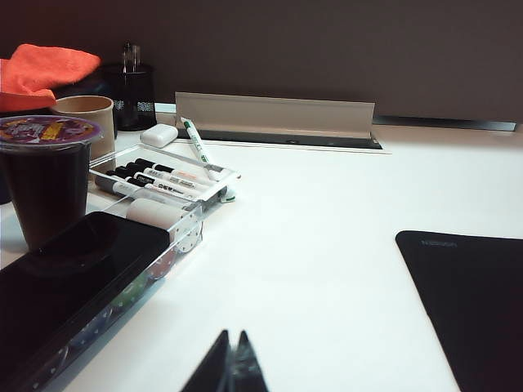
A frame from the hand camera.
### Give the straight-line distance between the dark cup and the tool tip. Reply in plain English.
From the fingertips, the distance to the dark cup comes to 28.3 cm.

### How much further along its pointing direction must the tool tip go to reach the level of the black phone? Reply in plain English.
In the pointing direction, the distance still to close between the jaws and the black phone is 13.7 cm.

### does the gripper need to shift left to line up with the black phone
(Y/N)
Y.

